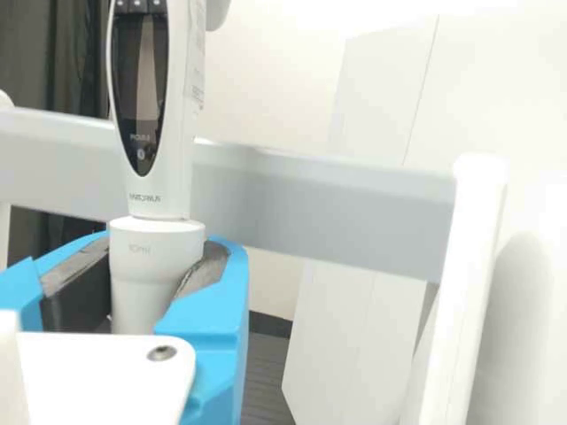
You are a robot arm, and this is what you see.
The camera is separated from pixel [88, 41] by 41 inches.
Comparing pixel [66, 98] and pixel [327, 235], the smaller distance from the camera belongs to pixel [327, 235].
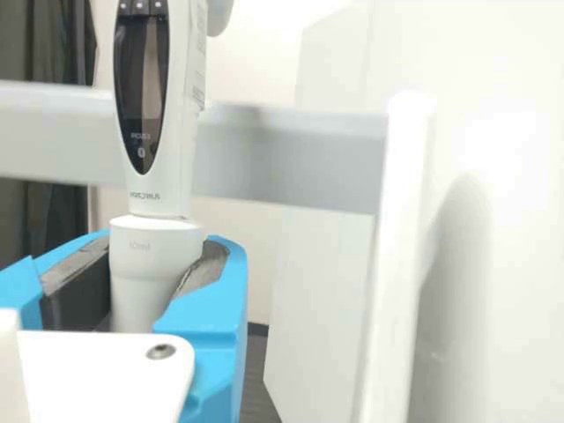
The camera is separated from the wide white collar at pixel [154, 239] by 4 inches.
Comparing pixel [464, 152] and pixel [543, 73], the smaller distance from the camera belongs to pixel [543, 73].
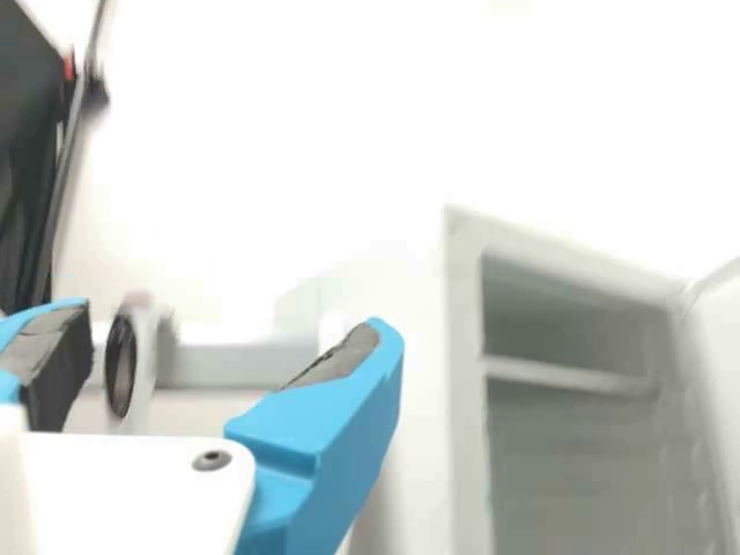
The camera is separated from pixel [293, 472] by 3 inches.
